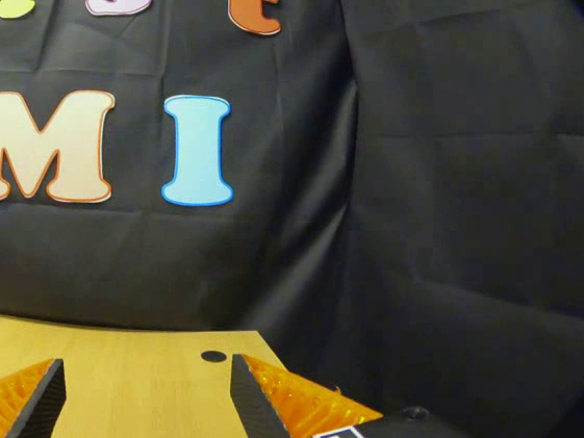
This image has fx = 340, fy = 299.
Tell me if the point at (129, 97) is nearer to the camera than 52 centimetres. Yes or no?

no

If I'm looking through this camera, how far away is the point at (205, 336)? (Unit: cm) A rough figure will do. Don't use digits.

seventy-seven centimetres

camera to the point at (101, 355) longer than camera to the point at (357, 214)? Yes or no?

no

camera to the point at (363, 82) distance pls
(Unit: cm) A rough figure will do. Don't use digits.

ninety-nine centimetres

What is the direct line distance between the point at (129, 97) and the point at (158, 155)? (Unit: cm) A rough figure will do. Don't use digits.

nineteen centimetres

